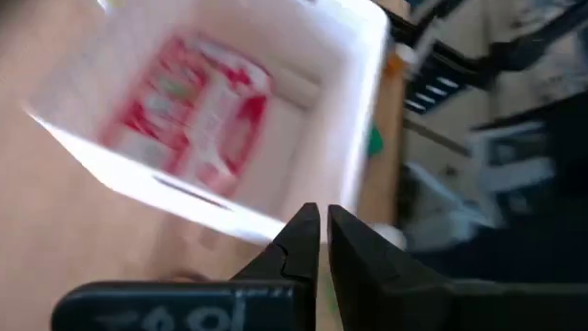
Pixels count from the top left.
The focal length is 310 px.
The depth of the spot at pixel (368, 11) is 444 millimetres.
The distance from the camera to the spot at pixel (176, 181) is 268 millimetres.
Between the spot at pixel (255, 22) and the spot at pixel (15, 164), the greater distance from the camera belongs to the spot at pixel (255, 22).
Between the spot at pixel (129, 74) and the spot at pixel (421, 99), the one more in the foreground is the spot at pixel (129, 74).
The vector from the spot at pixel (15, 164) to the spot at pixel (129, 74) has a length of 188 millimetres.
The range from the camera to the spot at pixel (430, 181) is 1788 millimetres.
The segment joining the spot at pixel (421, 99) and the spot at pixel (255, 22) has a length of 652 millimetres.
